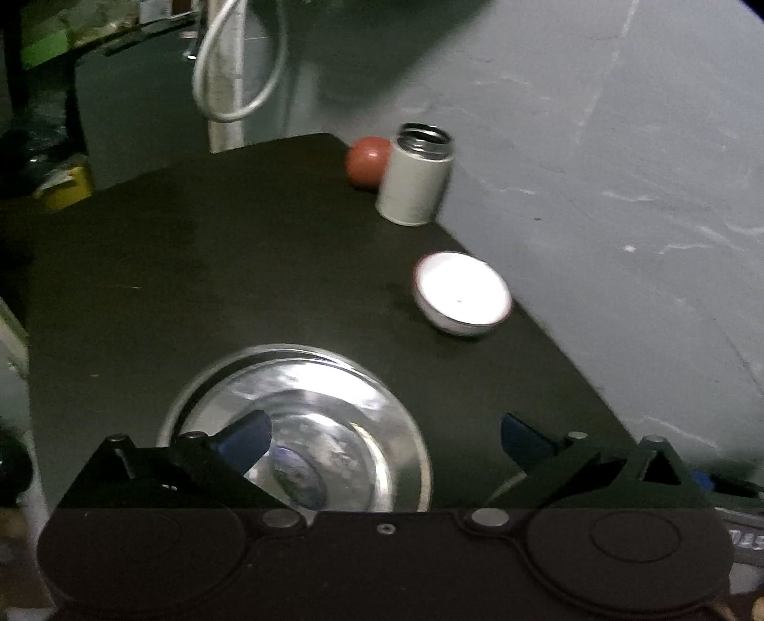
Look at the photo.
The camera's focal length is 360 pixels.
Find the white bowl. Give the pixel, then the depth in inches.
x=461, y=293, 13.4 inches
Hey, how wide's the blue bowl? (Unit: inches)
No blue bowl in this image.
